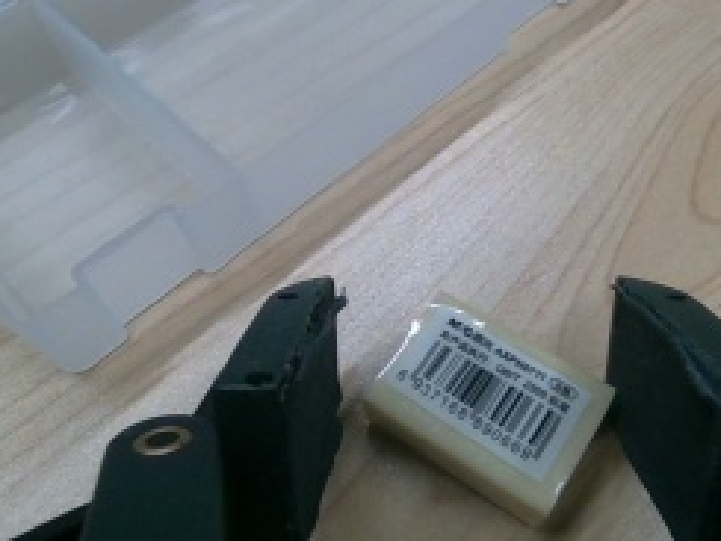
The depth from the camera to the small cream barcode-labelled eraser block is 10.2 centimetres.
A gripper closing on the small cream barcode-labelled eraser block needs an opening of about 3.1 centimetres.
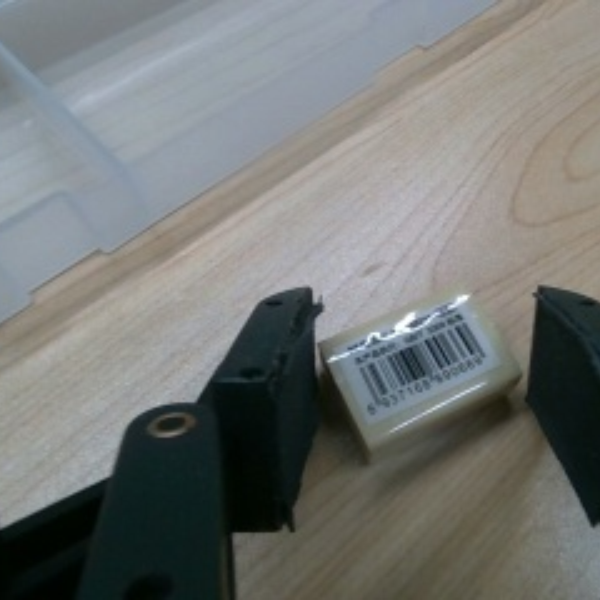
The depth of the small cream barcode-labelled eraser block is 10.2 centimetres.
